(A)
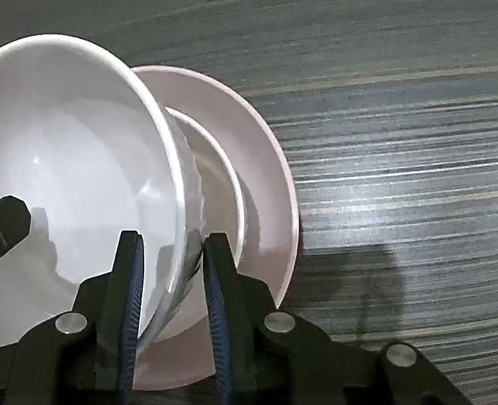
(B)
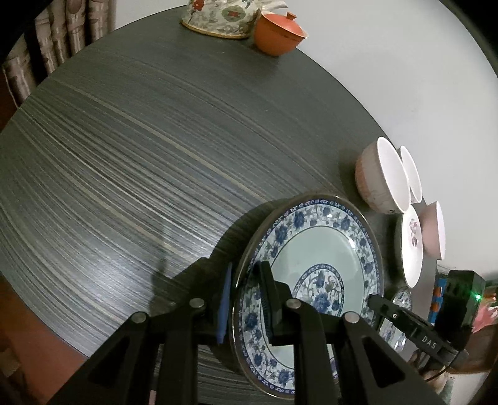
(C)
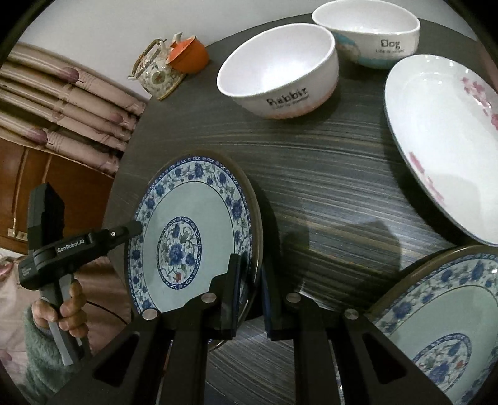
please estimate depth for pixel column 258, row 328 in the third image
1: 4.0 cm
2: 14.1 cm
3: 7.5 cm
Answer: 2
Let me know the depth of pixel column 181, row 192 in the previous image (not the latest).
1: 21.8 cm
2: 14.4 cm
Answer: 2
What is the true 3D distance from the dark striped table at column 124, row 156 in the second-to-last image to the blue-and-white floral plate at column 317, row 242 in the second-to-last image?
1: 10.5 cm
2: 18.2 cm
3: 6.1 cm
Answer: 2
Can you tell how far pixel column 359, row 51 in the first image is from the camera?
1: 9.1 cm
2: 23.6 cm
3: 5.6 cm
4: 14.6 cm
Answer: 2
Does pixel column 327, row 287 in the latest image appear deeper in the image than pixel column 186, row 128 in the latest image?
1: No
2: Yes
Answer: 1
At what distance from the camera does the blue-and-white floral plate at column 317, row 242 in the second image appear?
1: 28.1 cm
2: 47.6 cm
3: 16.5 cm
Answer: 3
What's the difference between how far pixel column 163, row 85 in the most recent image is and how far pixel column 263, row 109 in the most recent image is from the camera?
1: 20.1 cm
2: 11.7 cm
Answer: 1
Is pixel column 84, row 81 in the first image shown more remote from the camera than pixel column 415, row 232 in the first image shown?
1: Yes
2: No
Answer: 2
